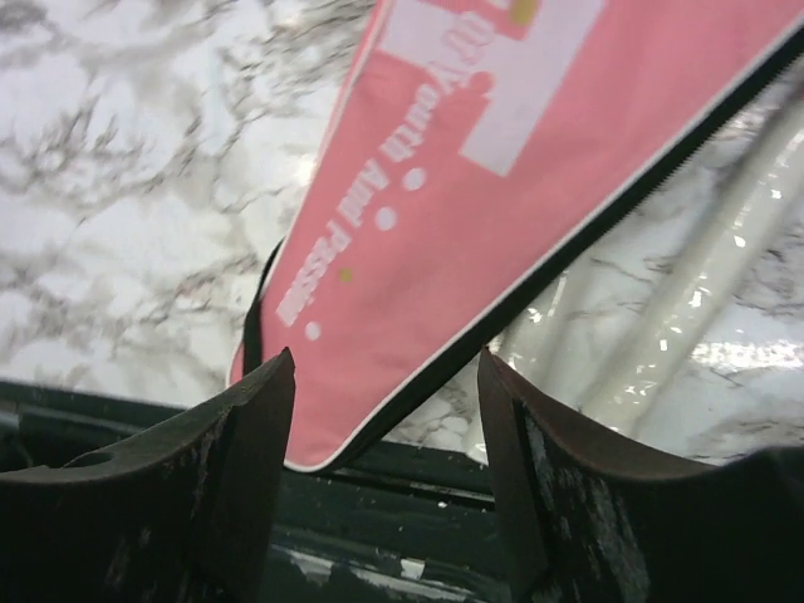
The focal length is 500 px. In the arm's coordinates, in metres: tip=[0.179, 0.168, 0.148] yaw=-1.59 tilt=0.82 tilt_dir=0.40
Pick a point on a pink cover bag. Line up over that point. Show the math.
Pink cover bag: pixel (500, 128)
Where the gripper would land: (474, 317)
Error right in the image ≈ 0.012 m
Error up in the image ≈ 0.086 m
Image right, in the arm's axes = (cos(yaw), sin(yaw)) = (cos(-1.59), sin(-1.59)) = (-0.019, -1.000)
Image up, in the arm's axes = (-sin(yaw), cos(yaw)) = (1.000, -0.019)
Move = error right × image right + error up × image up = 0.012 × (-0.019, -1.000) + 0.086 × (1.000, -0.019) = (0.086, -0.014) m
Target = tip + move = (0.179, 0.168) + (0.086, -0.014) = (0.265, 0.154) m
Distance to move = √(0.086² + (-0.014)²) = 0.087 m
Already lined up (within 0.02 m)? 0.087 ≥ 0.02, so no
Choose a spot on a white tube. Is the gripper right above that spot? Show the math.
White tube: pixel (710, 269)
Where the gripper would land: (474, 317)
Error right in the image ≈ 0.101 m
Error up in the image ≈ 0.024 m
Image right, in the arm's axes = (cos(yaw), sin(yaw)) = (cos(-1.59), sin(-1.59)) = (-0.019, -1.000)
Image up, in the arm's axes = (-sin(yaw), cos(yaw)) = (1.000, -0.019)
Move = error right × image right + error up × image up = 0.101 × (-0.019, -1.000) + 0.024 × (1.000, -0.019) = (0.022, -0.101) m
Target = tip + move = (0.179, 0.168) + (0.022, -0.101) = (0.201, 0.067) m
Distance to move = √(0.022² + (-0.101)²) = 0.103 m
Lined up (within 0.02 m)? 0.103 ≥ 0.02, so no
